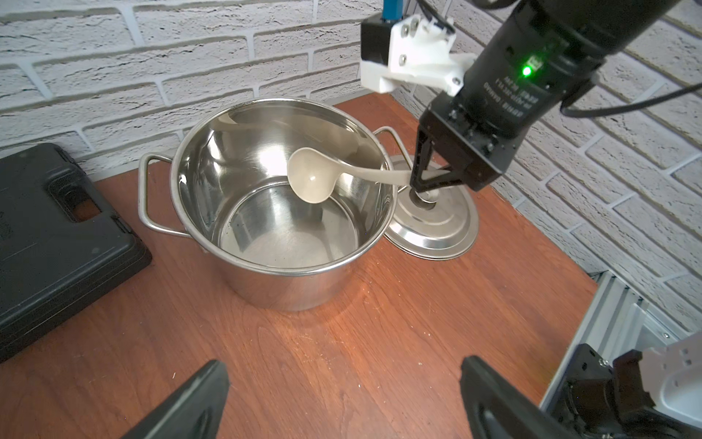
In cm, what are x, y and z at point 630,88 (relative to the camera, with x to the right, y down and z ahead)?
(46.2, -21.0, 40.0)

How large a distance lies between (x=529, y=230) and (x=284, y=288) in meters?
0.568

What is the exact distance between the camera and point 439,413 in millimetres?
350

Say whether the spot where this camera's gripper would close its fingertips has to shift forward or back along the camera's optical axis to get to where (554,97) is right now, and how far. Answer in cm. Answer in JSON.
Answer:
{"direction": "forward", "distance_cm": 5.8}

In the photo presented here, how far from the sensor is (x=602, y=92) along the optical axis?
16.76 inches

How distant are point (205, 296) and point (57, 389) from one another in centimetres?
17.2

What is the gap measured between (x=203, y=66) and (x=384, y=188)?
38.3 centimetres

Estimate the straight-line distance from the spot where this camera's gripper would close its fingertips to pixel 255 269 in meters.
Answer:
0.167

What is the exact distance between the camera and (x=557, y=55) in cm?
13.8

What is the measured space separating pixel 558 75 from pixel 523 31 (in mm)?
32

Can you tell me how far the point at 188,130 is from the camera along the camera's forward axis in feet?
1.614

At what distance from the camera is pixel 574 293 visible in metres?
0.501

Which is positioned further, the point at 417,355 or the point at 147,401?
the point at 417,355

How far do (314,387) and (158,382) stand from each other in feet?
0.642

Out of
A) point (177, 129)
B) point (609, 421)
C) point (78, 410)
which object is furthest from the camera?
point (177, 129)

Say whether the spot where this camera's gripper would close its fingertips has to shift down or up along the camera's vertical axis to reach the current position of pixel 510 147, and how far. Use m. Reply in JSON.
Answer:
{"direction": "up", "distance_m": 0.103}

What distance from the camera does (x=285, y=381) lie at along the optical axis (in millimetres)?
332

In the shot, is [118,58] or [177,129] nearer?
[118,58]

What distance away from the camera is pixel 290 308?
35.7cm

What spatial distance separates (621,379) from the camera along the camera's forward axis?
310 mm

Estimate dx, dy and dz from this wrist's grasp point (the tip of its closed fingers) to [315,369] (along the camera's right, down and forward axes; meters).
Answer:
(-0.043, 0.138, 0.251)

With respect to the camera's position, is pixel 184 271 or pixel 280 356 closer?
pixel 280 356

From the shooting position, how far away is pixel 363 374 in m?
0.355

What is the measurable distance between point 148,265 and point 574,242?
0.851 m

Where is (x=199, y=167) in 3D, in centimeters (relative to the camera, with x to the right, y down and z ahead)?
(-18.7, -7.0, 31.5)

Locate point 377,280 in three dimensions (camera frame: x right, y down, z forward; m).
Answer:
(0.056, 0.089, 0.428)

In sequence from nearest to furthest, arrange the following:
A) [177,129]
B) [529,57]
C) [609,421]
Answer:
1. [529,57]
2. [609,421]
3. [177,129]
